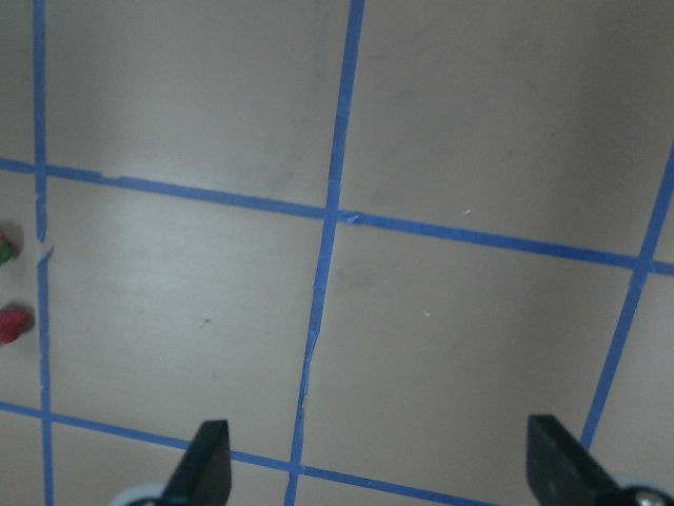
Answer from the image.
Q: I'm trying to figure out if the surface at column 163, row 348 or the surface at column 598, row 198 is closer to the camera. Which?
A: the surface at column 598, row 198
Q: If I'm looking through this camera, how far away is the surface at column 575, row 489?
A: about 11.6 centimetres
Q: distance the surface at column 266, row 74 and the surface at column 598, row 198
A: about 26.0 centimetres
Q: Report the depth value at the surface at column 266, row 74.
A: about 36.2 centimetres
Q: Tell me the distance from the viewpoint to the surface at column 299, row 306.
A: about 40.6 centimetres
